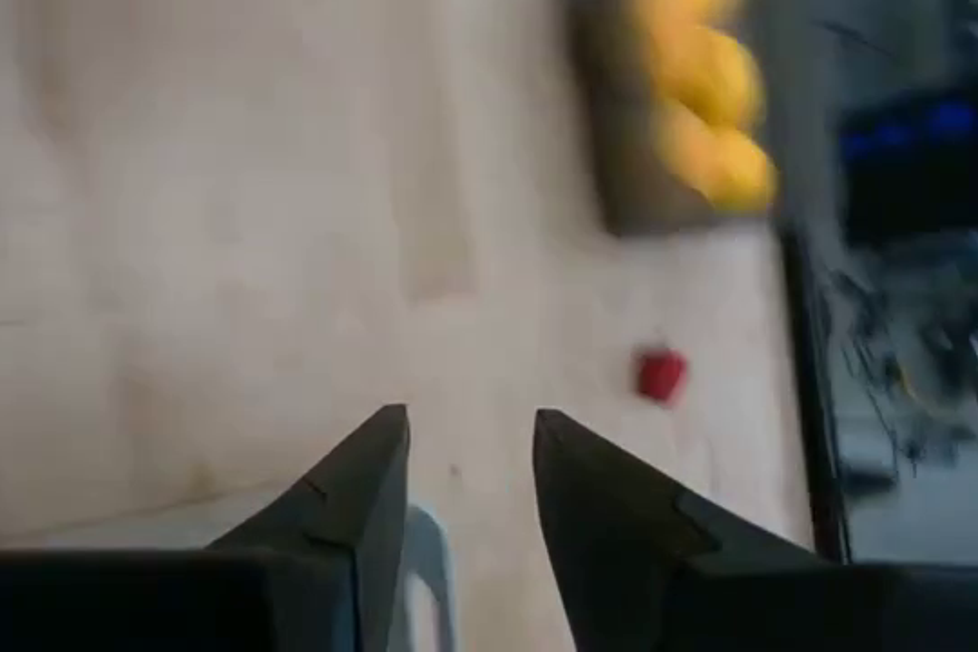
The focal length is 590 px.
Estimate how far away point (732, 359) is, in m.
0.446
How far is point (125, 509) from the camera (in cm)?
24.2
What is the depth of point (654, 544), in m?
0.063
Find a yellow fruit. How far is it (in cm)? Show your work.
Position in the image: (721, 91)
Opposite edges: (711, 124), (736, 41)
Size in the image = √((736 − 711)² + (124 − 41)²) = 87 px
Real size ≈ 5.5 cm
Depth = focal length × real size ÷ size in the image = 590 × 5.5 ÷ 87 = 37.3 cm
